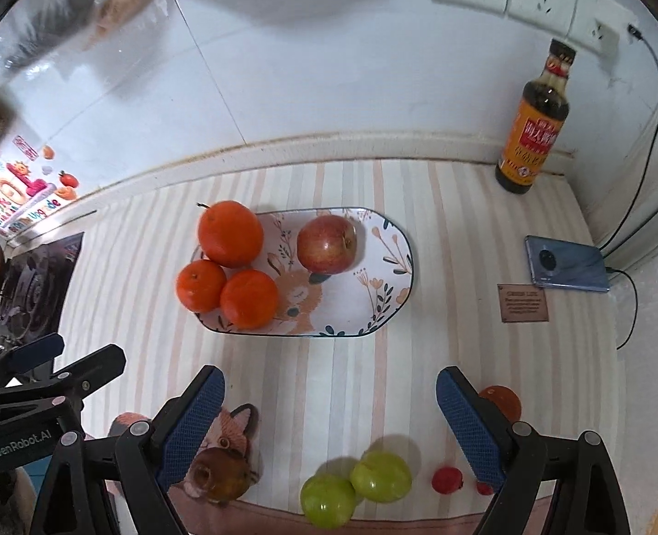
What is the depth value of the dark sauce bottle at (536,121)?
240 mm
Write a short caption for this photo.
Two robot grippers reach over a striped tabletop set with fruit, a patterned plate and a bottle.
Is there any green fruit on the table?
Yes, near the bottom edge.
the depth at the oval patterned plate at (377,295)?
314 mm
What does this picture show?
It shows a striped table seen from above, with fruit on and around a decorated plate, a dark bottle with an orange label near the wall, and two black grippers with blue pads at the bottom.
